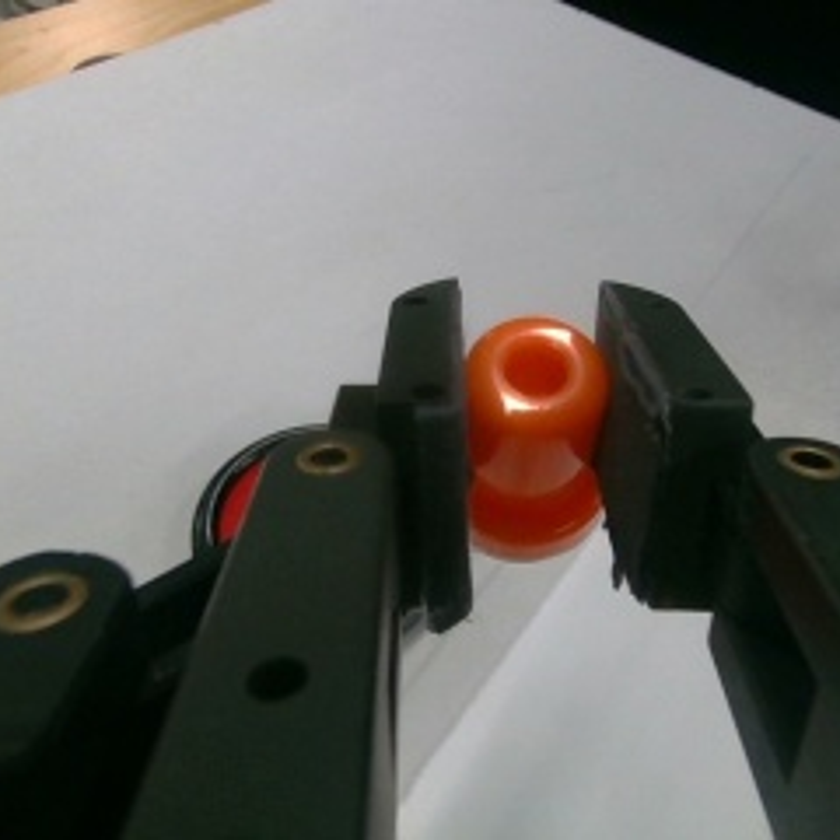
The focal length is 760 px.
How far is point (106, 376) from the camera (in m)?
0.238
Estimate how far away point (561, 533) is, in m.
0.105
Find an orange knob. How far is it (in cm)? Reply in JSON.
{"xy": [533, 365], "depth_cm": 10.1}
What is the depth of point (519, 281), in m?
0.302
